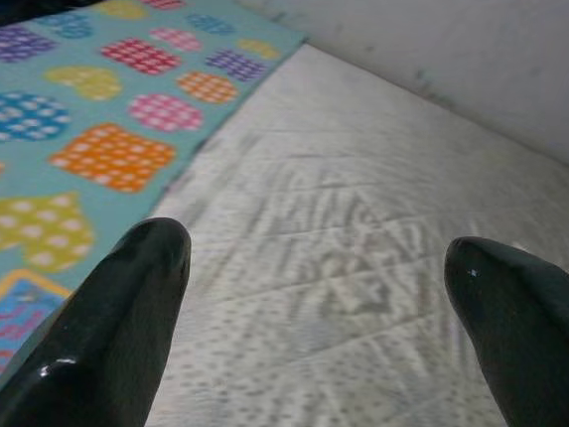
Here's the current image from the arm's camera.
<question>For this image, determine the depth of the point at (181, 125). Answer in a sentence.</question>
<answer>It's 73.8 centimeters away.</answer>
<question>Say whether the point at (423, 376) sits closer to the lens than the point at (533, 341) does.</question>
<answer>nope</answer>
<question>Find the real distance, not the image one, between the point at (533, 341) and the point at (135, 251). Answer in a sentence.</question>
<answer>It's about 7.4 centimeters.</answer>
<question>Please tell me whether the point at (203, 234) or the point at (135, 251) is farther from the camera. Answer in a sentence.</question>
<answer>The point at (203, 234), it's more distant.</answer>
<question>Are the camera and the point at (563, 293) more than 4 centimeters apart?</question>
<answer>yep</answer>
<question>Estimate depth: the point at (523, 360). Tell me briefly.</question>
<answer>Approximately 6.9 centimeters.</answer>
